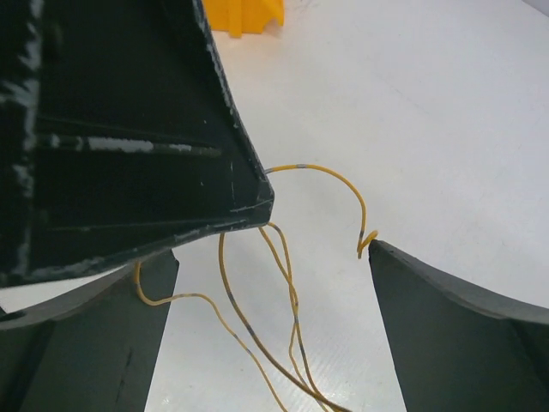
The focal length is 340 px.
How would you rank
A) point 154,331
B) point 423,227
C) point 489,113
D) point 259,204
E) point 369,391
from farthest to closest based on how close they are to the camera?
1. point 489,113
2. point 423,227
3. point 369,391
4. point 154,331
5. point 259,204

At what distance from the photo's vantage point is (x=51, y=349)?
6.7cm

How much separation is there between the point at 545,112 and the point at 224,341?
49.1cm

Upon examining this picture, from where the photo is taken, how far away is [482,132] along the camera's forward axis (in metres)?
0.408

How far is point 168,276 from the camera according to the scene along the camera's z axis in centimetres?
13.9

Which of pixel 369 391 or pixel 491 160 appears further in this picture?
pixel 491 160

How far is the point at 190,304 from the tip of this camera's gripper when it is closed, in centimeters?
18.4

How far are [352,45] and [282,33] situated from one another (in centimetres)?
8.9

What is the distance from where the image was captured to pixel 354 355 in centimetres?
30.4

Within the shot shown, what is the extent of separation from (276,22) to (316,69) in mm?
83

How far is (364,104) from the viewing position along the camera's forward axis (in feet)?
1.292

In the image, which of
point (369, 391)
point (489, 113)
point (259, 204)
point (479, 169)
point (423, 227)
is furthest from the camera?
point (489, 113)

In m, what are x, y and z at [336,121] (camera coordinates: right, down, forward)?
(0.073, -0.098, 0.380)

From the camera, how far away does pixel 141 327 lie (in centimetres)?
11.0

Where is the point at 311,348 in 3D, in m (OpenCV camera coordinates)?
(0.036, 0.127, 0.302)

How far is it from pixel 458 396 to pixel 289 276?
0.242 metres

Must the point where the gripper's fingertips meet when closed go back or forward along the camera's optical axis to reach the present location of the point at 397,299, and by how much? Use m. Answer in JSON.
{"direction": "back", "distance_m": 0.031}

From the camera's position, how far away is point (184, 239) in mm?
73

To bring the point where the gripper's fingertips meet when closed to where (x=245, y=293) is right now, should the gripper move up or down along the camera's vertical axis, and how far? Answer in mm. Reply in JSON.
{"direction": "down", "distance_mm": 63}

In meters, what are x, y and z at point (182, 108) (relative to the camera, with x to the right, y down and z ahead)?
(-0.017, -0.019, 0.064)

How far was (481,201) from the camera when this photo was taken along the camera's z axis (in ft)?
1.234

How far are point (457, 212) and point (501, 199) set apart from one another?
0.064 metres

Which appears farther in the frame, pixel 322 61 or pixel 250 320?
pixel 322 61

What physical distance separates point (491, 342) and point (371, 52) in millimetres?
427

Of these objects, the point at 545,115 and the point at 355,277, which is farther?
the point at 545,115

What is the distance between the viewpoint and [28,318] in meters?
0.071

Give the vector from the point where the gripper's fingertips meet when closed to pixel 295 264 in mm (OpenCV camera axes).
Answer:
(23, 38, 175)
